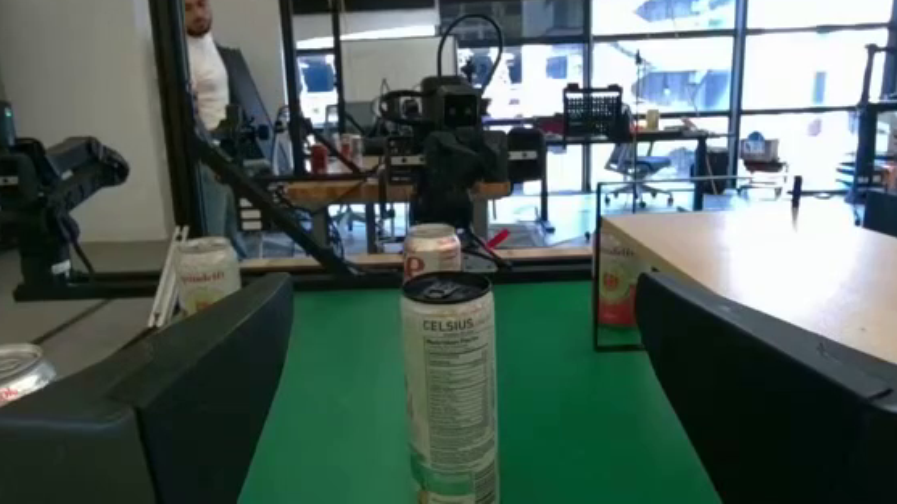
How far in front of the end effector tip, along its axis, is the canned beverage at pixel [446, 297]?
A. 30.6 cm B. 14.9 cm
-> B
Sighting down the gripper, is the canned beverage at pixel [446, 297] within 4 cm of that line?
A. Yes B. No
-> B
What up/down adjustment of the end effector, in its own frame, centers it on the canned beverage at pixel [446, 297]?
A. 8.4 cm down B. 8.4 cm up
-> A
